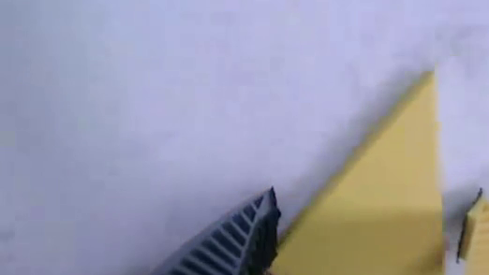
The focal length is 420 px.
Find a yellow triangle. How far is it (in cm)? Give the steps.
Location: (363, 252)
Opposite edges: (300, 218), (440, 214)
Apparent size = √((440 - 300)² + (218 - 214)²) = 140 px
Real size ≈ 4.0 cm
Distance from the camera = focal length × real size / apparent size = 420 × 4.0 / 140 = 12.0 cm
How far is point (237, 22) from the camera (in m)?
0.112
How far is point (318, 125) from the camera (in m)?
0.120
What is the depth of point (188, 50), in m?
0.115
